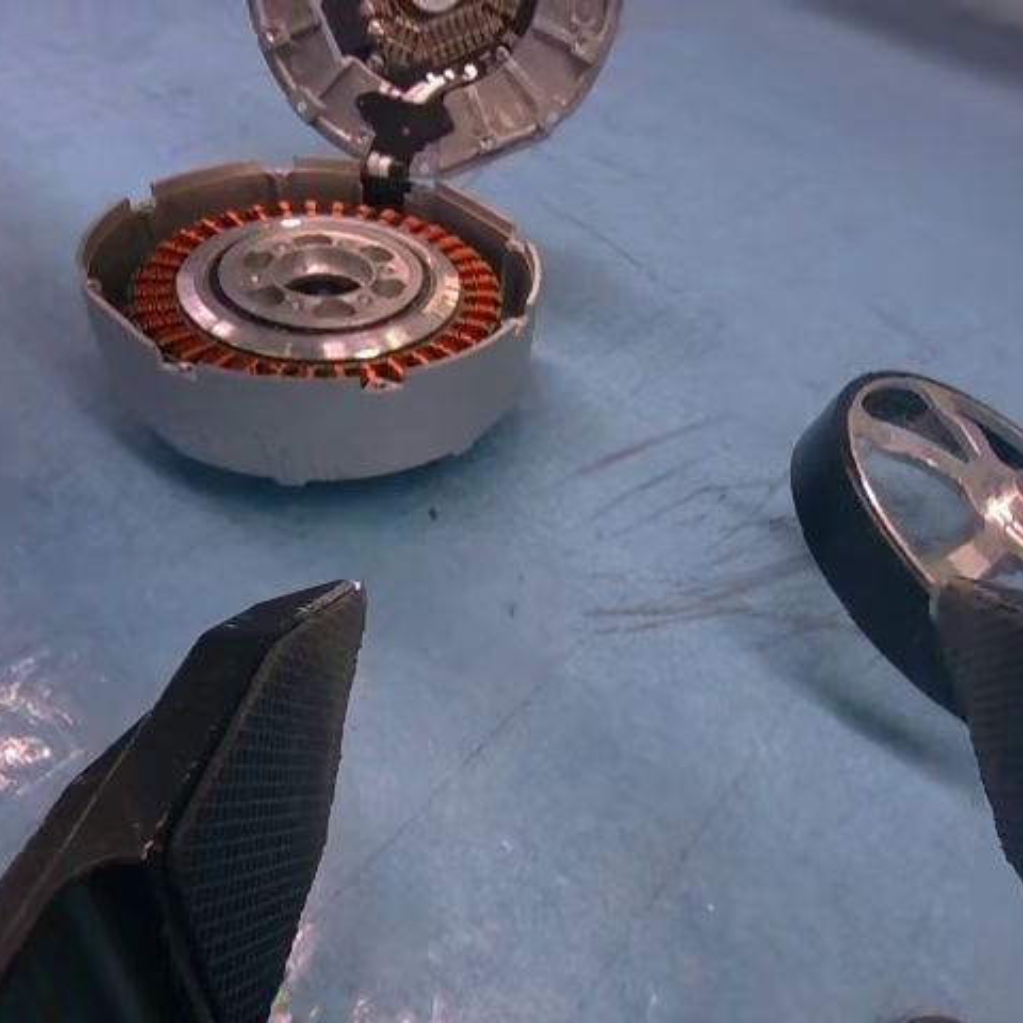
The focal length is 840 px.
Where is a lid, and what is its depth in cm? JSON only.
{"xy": [510, 65], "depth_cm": 20.5}
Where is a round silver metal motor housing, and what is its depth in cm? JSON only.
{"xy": [297, 431], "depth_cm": 16.7}
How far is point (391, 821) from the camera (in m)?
0.139
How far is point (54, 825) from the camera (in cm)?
6.1
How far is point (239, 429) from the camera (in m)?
0.167
